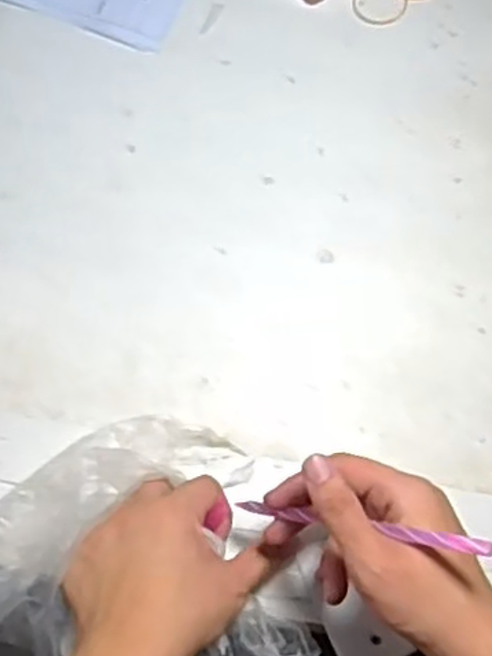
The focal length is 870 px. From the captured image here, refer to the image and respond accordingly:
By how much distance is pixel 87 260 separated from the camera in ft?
2.043

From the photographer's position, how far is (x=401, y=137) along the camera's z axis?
65.8cm

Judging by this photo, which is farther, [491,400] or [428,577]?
[491,400]

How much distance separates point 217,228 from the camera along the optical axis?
24.92 inches

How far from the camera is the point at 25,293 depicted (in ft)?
1.998

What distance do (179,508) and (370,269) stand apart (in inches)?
8.92

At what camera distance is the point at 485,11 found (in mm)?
708

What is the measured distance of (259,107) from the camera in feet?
2.189

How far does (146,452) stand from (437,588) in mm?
213

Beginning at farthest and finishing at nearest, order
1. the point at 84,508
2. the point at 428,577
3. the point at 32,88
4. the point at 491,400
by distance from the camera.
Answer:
the point at 32,88
the point at 491,400
the point at 84,508
the point at 428,577

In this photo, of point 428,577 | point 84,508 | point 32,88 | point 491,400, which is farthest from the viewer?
point 32,88

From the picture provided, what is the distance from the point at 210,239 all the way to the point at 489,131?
0.762 feet

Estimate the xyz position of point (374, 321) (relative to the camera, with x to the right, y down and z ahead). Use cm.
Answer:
(8.9, -0.4, 60.8)

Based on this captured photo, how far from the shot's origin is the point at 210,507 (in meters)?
0.528

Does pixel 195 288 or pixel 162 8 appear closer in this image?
pixel 195 288

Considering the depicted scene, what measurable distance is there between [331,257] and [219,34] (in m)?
0.208

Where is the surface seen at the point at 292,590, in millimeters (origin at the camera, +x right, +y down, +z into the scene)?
(29, 165, 549)

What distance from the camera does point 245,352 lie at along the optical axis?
1.972ft

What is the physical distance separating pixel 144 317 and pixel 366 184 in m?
0.191

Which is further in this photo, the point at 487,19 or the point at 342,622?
the point at 487,19

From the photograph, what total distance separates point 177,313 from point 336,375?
11.8 cm

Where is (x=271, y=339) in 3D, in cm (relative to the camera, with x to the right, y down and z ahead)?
(1.7, 0.8, 60.5)

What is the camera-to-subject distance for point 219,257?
2.048 ft
